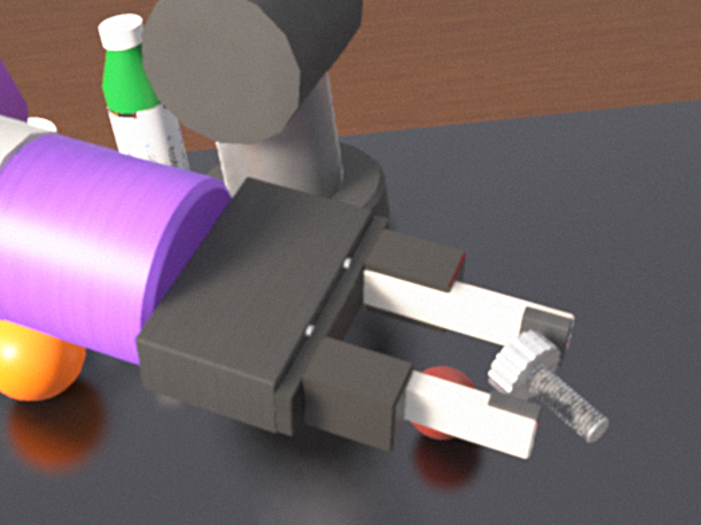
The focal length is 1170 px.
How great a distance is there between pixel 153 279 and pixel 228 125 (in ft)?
1.195

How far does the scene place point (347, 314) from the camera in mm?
410

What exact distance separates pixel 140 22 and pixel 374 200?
20.9cm

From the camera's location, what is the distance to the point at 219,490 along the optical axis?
2.097 ft

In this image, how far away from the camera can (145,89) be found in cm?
83.3

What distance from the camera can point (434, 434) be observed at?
0.635 metres

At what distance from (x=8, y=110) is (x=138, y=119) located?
1.207 ft

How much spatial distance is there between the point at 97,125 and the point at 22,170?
249.2cm

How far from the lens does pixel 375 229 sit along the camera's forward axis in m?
0.426

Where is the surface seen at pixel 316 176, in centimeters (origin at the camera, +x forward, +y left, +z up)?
(78.9, 2.3, 5.8)

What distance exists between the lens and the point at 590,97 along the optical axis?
262.7 centimetres

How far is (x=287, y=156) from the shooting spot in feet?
2.527

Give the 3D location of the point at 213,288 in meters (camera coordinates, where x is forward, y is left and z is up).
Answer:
(0.400, 0.047, -0.009)

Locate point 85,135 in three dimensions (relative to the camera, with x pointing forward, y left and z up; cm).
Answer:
(279.2, 63.6, 30.3)

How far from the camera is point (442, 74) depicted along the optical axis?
281.5 centimetres

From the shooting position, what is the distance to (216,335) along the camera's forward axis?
385 mm
